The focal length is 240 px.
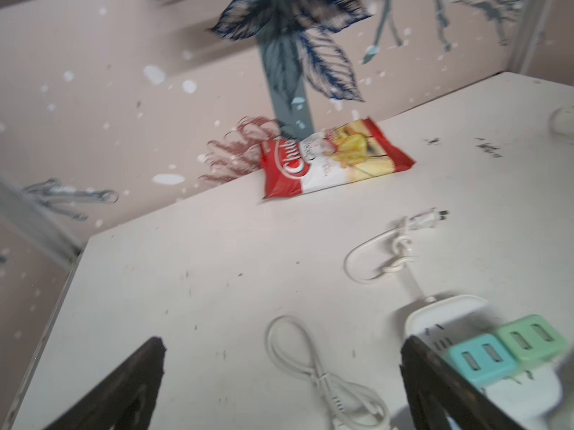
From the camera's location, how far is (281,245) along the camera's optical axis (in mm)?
409

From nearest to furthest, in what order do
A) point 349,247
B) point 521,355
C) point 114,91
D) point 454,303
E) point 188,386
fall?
point 521,355 < point 454,303 < point 188,386 < point 349,247 < point 114,91

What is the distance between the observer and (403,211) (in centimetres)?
40.1

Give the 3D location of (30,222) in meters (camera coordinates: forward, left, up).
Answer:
(0.481, 0.526, -0.015)

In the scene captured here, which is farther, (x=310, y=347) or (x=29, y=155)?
(x=29, y=155)

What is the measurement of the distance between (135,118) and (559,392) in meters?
0.663

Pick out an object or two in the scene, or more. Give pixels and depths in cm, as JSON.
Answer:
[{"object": "chip bag", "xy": [333, 159], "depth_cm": 46.1}]

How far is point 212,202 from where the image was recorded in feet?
1.746

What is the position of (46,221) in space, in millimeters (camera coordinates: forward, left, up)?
(504, 516, -12)

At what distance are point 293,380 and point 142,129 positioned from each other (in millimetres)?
497

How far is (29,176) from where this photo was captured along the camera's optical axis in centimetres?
45.9

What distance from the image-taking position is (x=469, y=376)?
0.187 meters

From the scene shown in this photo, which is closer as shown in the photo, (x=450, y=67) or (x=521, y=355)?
(x=521, y=355)

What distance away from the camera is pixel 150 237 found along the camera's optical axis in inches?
19.63

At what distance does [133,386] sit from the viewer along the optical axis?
0.077 metres

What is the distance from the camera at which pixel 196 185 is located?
1.911 ft

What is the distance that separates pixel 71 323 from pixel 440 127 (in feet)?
2.589

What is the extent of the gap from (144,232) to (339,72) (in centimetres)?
54.8
